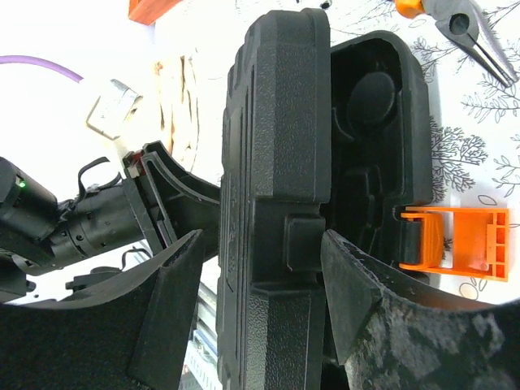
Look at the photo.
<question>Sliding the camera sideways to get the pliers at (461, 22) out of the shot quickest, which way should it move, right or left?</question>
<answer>Left</answer>
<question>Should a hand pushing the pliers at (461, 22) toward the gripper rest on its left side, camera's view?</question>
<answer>No</answer>
